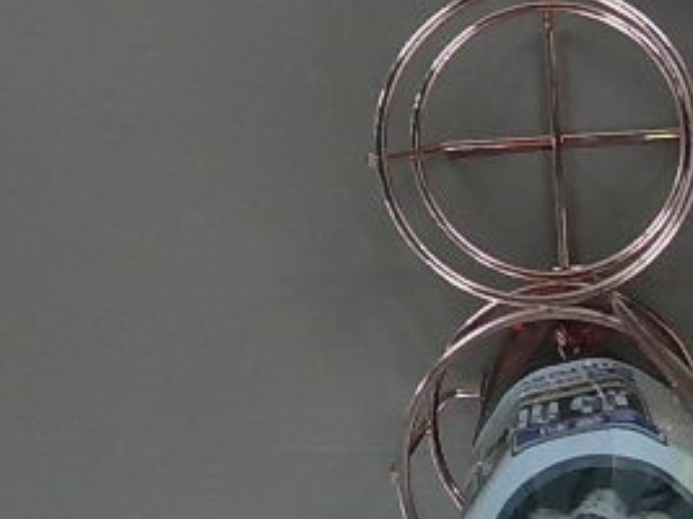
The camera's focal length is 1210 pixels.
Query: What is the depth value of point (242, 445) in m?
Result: Roughly 0.465 m from the viewpoint.
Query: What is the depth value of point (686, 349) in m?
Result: Roughly 0.426 m from the viewpoint.
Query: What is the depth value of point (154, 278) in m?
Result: Roughly 0.465 m from the viewpoint.
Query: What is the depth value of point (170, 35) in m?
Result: Roughly 0.455 m from the viewpoint.
